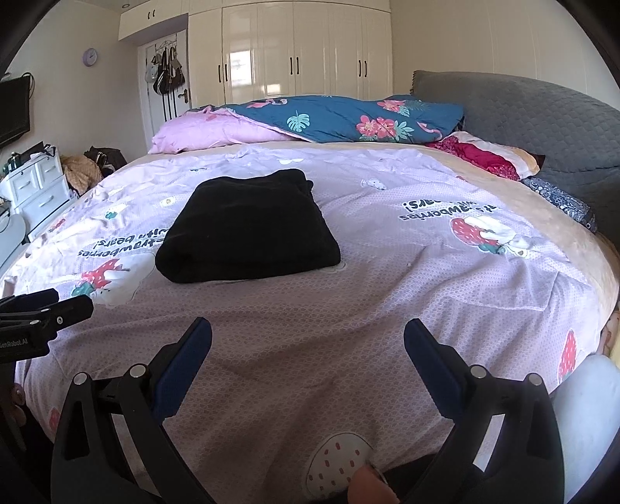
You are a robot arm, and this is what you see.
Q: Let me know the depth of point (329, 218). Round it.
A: 14 in.
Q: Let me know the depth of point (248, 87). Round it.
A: 83 in.
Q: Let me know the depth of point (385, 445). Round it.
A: 4 in.
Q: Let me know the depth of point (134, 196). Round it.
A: 19 in.
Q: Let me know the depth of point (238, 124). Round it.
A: 42 in.
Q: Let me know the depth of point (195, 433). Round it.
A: 4 in.
